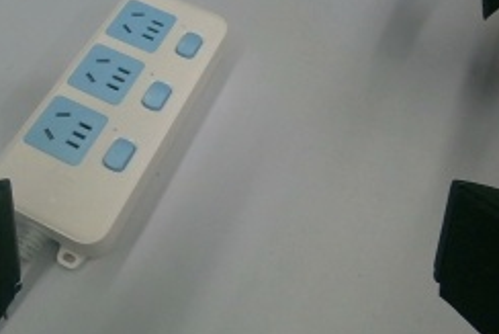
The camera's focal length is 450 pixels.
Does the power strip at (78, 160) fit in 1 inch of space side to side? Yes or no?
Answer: No
